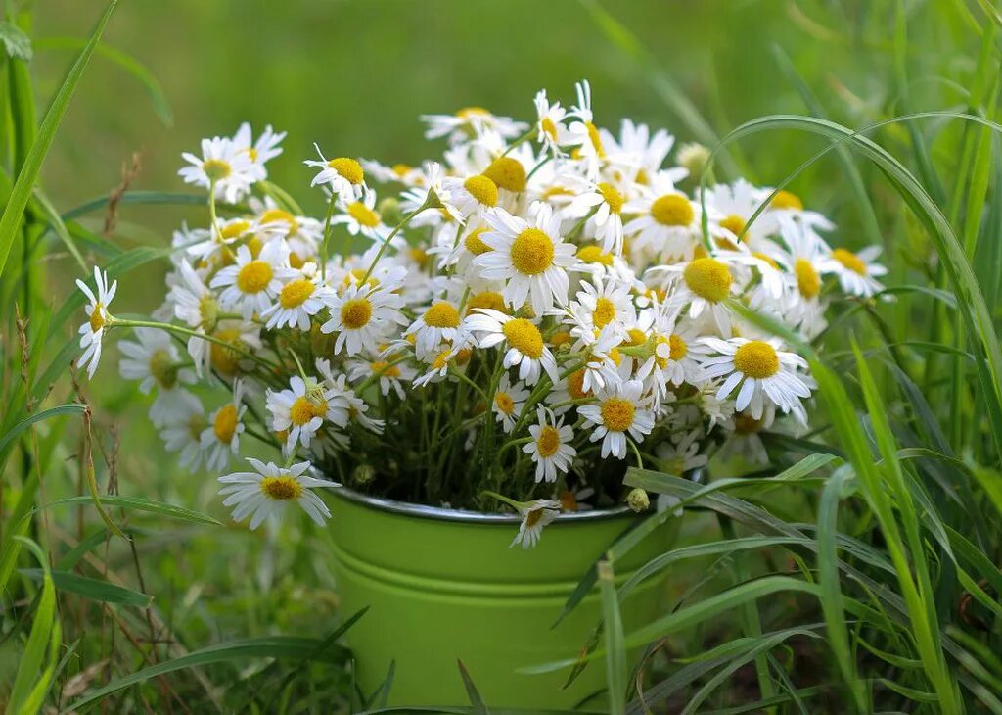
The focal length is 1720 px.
the white daisy flower located at <273, 493> length estimate:
3.8 centimetres
the daisy flower head located at <758, 375> ↔ the green painted container located at <477, 600> distance:
12.9 centimetres
the bucket rim located at <478, 514> max extent:
12.9 centimetres
the daisy flower head located at <758, 375> span:
4.1 centimetres
